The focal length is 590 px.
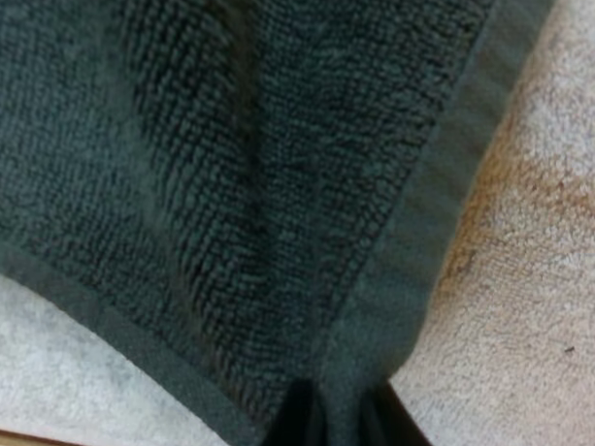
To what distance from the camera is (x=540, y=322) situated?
207mm

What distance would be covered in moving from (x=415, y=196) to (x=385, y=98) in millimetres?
27

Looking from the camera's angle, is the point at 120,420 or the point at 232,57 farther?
the point at 120,420

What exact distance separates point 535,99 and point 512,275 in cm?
5.9

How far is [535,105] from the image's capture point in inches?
5.99

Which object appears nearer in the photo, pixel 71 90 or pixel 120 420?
pixel 71 90

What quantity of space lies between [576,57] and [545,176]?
3.3cm

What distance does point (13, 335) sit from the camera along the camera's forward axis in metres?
0.17

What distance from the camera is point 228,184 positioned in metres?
0.15

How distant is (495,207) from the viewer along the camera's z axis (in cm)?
16.5

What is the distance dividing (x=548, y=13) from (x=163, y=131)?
3.90 inches

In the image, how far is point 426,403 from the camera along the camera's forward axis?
0.21 m

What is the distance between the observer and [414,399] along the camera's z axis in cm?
20.5

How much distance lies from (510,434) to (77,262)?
17.9 cm

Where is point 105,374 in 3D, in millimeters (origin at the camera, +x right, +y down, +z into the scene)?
(-58, 46, 181)

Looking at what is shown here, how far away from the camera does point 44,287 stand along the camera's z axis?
159mm

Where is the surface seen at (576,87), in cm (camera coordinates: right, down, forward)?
(7.3, -3.6, 15.7)

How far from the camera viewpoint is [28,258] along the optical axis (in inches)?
6.14

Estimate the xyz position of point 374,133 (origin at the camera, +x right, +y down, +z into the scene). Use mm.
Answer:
(20, -23, 151)

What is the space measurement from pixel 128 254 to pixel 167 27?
5.8 cm
